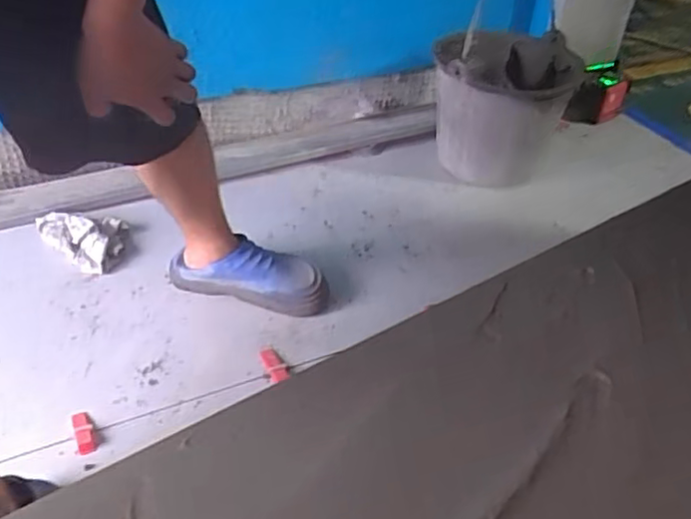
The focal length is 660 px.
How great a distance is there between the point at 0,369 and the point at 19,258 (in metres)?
0.24

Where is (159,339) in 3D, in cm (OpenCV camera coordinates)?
(-28.8, 12.4, 102.1)

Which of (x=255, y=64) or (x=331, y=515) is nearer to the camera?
(x=331, y=515)

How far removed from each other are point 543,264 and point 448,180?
629 millimetres

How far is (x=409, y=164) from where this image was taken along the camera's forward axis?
4.748 ft

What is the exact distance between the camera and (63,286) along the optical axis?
1112 millimetres

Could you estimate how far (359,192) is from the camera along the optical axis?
136.7 centimetres

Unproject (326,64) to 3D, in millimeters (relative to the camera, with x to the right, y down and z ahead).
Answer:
(-43, -438, 1486)

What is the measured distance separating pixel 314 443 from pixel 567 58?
104.0 cm

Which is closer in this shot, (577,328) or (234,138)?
(577,328)

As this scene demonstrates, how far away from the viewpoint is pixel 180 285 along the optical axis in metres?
1.12

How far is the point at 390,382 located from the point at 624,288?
335mm

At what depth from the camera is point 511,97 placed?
4.043ft

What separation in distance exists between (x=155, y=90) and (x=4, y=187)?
2.410 ft

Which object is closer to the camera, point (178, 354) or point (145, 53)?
point (145, 53)

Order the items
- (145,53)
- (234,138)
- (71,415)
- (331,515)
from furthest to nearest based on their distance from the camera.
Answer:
(234,138) > (71,415) > (145,53) > (331,515)

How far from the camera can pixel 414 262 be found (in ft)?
3.94

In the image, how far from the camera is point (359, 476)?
581 mm

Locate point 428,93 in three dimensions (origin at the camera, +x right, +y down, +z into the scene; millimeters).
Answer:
(203, -407, 1621)

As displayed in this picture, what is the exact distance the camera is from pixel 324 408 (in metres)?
0.64

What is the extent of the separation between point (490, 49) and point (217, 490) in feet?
3.89

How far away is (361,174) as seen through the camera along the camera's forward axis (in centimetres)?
141.3

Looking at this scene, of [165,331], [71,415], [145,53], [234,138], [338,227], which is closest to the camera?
[145,53]
